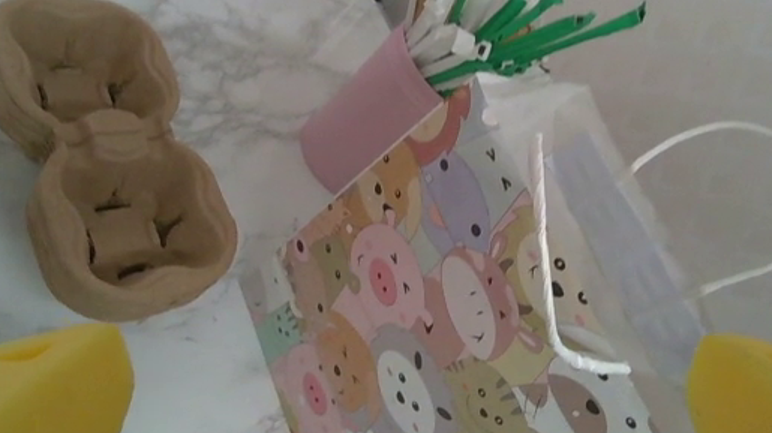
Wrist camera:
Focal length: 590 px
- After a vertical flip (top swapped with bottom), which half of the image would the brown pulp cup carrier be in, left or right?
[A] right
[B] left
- [B] left
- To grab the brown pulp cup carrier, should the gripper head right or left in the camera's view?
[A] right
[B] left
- [B] left
